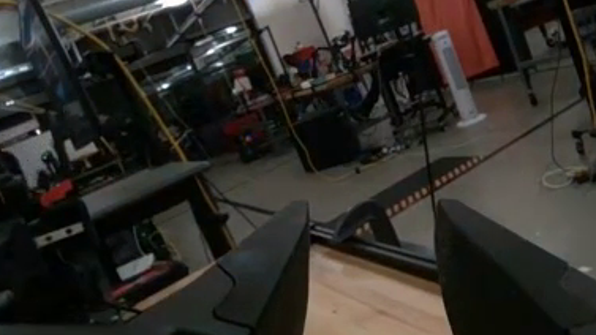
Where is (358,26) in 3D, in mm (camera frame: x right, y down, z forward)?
(587, -1382, 4922)

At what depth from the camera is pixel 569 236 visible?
2.115 m

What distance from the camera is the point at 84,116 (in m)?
1.082

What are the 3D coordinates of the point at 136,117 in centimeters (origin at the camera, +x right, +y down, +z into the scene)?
(-46.8, -14.7, 151.5)

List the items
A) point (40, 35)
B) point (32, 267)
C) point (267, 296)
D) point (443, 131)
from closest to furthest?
point (267, 296), point (32, 267), point (40, 35), point (443, 131)

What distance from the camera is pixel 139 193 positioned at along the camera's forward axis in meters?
1.210

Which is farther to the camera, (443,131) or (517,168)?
(443,131)

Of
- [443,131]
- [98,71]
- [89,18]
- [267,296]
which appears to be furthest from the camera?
[89,18]

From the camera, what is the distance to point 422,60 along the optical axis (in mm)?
4888

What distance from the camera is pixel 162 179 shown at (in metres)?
1.278

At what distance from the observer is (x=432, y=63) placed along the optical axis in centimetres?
494.5

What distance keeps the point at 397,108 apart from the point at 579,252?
3199 mm

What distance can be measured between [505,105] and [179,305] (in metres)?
5.050

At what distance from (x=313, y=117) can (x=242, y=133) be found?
1.033 meters

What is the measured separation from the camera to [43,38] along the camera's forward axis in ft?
3.509

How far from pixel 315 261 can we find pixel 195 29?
5036 mm

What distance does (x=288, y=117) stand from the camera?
492.7cm

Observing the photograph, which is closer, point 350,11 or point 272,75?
point 350,11

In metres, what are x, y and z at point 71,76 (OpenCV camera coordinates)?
(-0.455, -0.185, 1.046)

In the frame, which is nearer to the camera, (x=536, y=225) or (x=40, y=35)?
(x=40, y=35)

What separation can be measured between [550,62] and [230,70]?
10.443 feet

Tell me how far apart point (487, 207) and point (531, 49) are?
268.7 centimetres

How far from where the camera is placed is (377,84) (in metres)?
5.069
